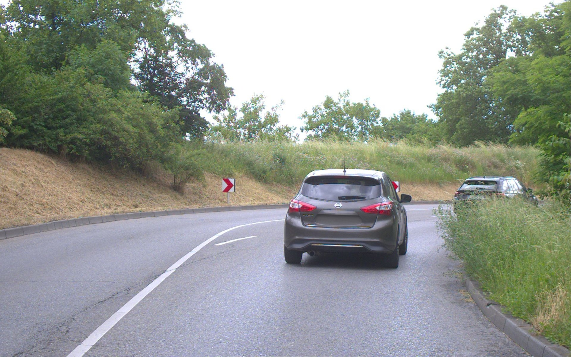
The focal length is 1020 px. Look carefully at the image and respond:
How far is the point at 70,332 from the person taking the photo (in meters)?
9.07

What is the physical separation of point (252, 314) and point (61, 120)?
921 inches

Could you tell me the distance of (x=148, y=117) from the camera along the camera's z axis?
114 ft

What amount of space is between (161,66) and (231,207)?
12.7 m

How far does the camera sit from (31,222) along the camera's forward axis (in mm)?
20693

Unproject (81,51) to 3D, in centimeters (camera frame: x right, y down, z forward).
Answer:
(-708, -431, 3573)

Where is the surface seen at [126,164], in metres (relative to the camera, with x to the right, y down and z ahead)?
(-5.52, -0.37, 35.89)

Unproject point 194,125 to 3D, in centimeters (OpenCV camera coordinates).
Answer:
(-400, -218, 4574)

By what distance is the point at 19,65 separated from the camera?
103 feet

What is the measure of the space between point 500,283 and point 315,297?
2123 mm

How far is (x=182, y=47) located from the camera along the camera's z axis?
1568 inches

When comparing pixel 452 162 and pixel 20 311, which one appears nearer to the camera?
pixel 20 311

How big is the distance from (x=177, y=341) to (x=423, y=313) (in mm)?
3197

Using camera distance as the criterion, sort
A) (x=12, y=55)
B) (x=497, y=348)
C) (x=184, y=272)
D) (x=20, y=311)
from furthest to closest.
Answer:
1. (x=12, y=55)
2. (x=184, y=272)
3. (x=20, y=311)
4. (x=497, y=348)

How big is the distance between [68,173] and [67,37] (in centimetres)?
837

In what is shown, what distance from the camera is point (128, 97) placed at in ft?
114

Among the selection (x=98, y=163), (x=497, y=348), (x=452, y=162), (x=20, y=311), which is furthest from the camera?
(x=452, y=162)

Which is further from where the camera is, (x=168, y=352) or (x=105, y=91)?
(x=105, y=91)

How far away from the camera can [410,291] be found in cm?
1281

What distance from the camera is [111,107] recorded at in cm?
3344

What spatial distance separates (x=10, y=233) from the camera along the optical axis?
62.5 ft

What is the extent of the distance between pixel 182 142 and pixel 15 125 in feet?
33.3
